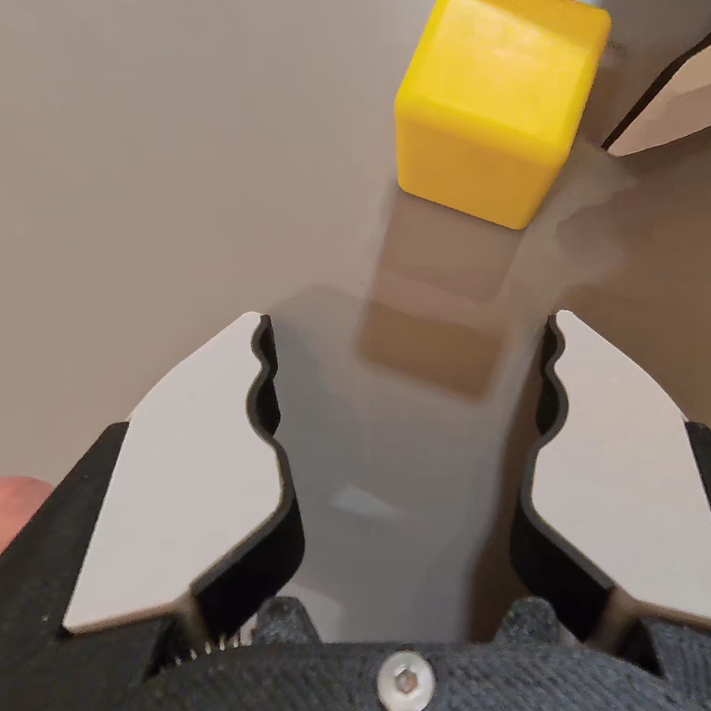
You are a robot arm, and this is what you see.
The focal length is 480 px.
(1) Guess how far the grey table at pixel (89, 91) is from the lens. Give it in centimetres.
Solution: Roughly 16.6 cm.
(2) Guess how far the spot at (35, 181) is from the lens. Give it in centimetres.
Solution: Roughly 16.3 cm.
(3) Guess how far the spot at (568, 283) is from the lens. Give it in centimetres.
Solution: Roughly 13.8 cm.
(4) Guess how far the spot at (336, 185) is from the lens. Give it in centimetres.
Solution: Roughly 15.2 cm.
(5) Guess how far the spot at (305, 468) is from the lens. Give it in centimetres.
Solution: Roughly 14.0 cm.
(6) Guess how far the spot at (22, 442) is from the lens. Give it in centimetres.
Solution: Roughly 15.1 cm.
